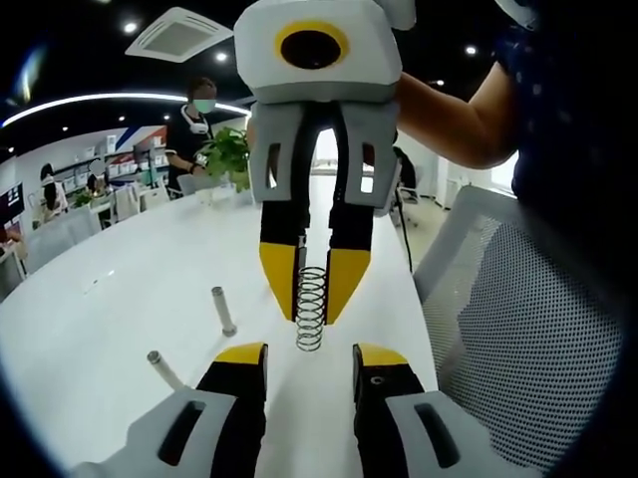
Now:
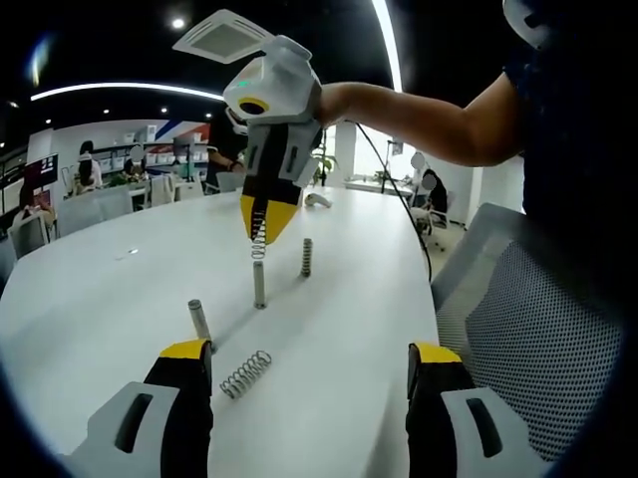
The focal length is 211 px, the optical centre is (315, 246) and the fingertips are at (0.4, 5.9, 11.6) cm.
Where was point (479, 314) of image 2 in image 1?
[471, 307]
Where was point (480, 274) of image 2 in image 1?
[467, 262]
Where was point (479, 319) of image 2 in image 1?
[471, 313]
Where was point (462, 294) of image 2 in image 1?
[448, 284]
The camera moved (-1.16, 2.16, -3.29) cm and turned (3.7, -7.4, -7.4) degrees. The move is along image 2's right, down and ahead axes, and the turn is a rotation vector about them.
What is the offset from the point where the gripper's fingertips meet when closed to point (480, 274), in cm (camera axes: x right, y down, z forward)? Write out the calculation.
In image 1: (467, 262)
Lens distortion: too large to triangulate
Estimated depth ≈ 21.8 cm
Right of the camera ≈ 22.5 cm
Down from the camera ≈ 3.8 cm
Offset = (right, down, depth) − fingertips = (22.5, 3.8, 21.8) − (0.4, 5.9, 11.6) = (22.1, -2.1, 10.2) cm
Between the fingers? no
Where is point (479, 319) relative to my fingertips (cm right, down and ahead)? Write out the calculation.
In image 1: (471, 313)
Lens distortion: too large to triangulate
Estimated depth ≈ 17.5 cm
Right of the camera ≈ 18.9 cm
Down from the camera ≈ 8.4 cm
Offset = (right, down, depth) − fingertips = (18.9, 8.4, 17.5) − (0.4, 5.9, 11.6) = (18.5, 2.5, 5.9) cm
Between the fingers? no
